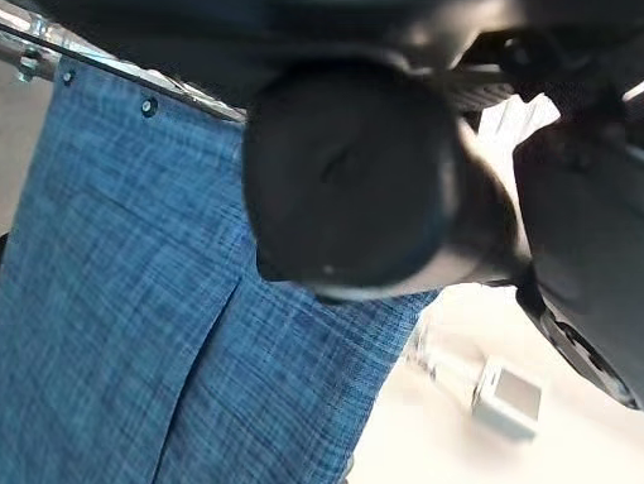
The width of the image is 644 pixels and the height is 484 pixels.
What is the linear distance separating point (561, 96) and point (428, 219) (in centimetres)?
3.5

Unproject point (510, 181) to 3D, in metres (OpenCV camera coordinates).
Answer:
(0.041, -0.013, 0.079)

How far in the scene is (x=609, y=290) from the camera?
6.1cm

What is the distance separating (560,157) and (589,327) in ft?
0.108

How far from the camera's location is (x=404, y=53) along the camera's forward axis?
54mm

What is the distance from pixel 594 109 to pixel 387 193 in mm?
37

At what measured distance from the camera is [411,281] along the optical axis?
0.056 m

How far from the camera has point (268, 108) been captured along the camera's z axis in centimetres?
6.0

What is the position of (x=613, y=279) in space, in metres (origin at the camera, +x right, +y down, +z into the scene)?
(0.049, 0.006, 0.060)

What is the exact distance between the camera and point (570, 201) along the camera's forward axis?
0.202 ft

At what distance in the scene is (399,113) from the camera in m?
0.052

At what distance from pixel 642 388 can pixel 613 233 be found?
0.034 m

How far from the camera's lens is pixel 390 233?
0.052 metres

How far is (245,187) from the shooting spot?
64 mm

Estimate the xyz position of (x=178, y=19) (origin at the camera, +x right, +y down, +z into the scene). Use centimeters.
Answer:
(-1.8, -2.8, 5.0)

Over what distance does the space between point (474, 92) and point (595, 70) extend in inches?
1.07

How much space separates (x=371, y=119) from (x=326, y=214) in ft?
0.048

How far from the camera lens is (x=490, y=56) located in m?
0.064
